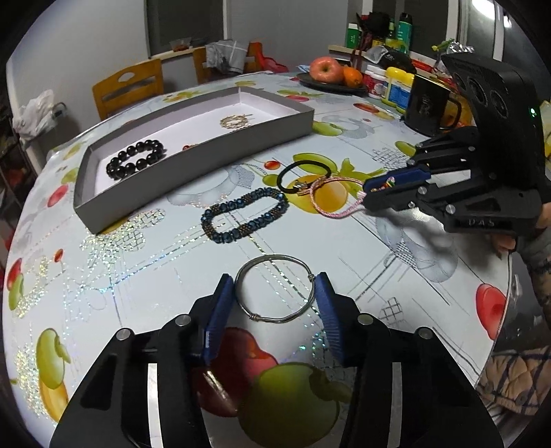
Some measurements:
What distance is there between the bench seen at x=138, y=262 and the shallow grey cardboard tray seen at x=207, y=152? No need to be exact.
Approximately 12cm.

dist the spot at x=329, y=316 to the small gold ornament seen at x=235, y=121? No need to be exact.
Approximately 30cm.

how much further back is the shallow grey cardboard tray seen at x=207, y=152 compared to the bench seen at x=138, y=262
No need to be exact.
Approximately 5cm.

distance from the spot at x=285, y=292 to the spot at x=186, y=256? No need to be exact.
Approximately 7cm.

